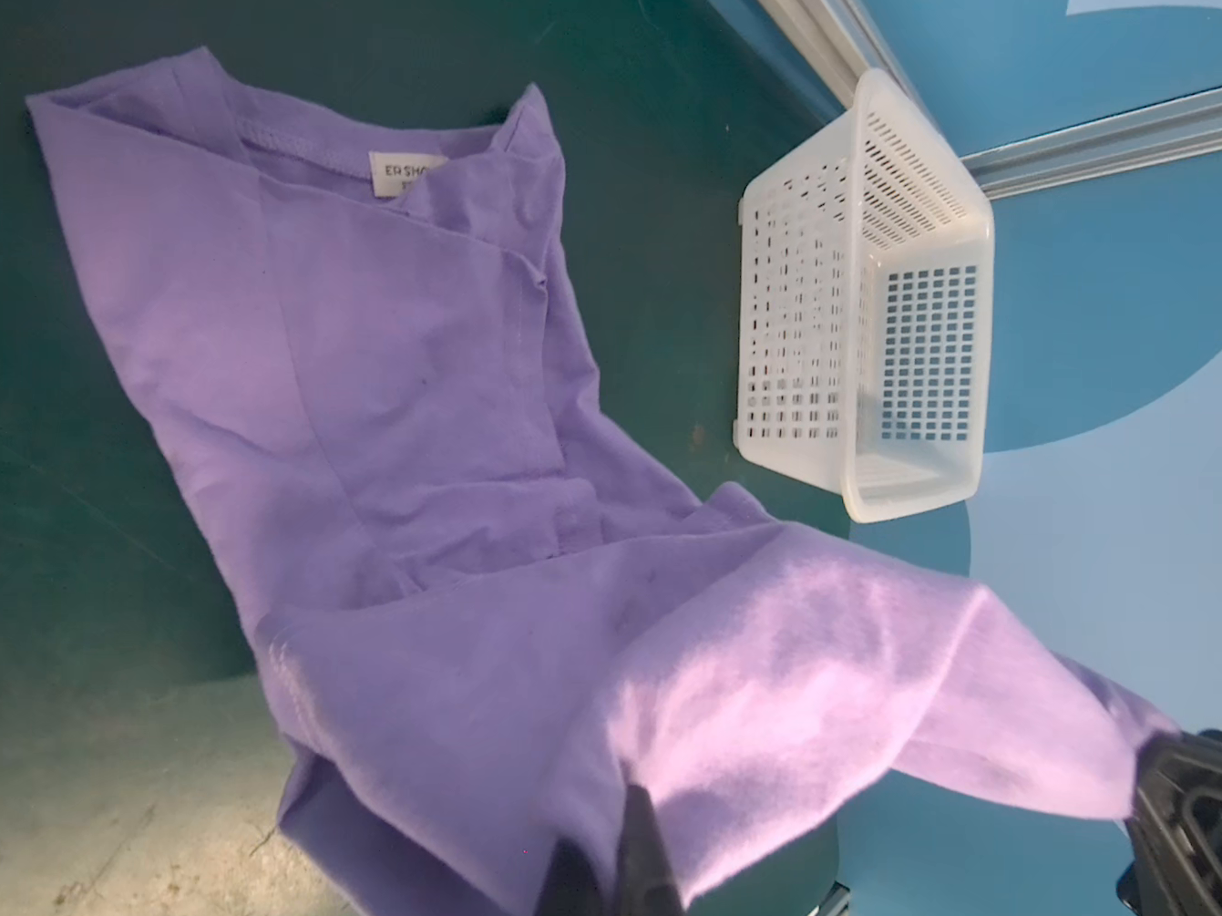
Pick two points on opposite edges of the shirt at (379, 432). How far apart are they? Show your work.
True size ≈ 27.7 cm
Endpoints: (41, 95), (789, 842)
Size in pixels = √((789 - 41)² + (842 - 95)²) = 1057 px
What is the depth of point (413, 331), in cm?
26.1
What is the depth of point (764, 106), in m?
0.466
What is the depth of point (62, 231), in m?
0.186
